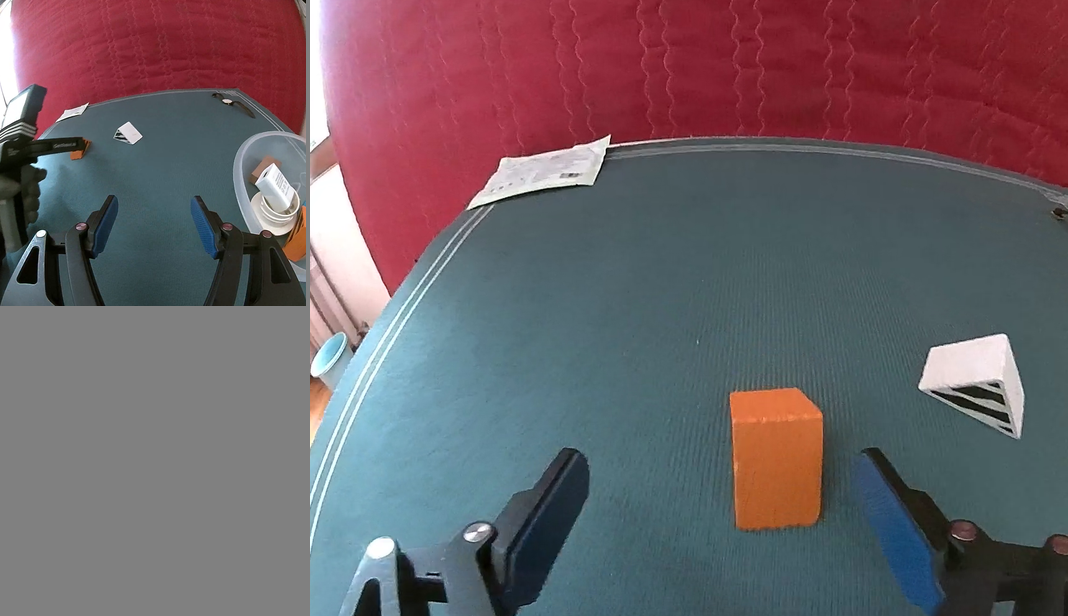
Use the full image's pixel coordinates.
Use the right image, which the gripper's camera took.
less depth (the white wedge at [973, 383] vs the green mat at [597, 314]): white wedge
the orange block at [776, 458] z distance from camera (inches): 4
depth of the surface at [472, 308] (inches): 9
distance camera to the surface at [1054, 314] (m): 0.17
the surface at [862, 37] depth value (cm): 30
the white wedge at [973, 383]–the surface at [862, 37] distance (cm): 37
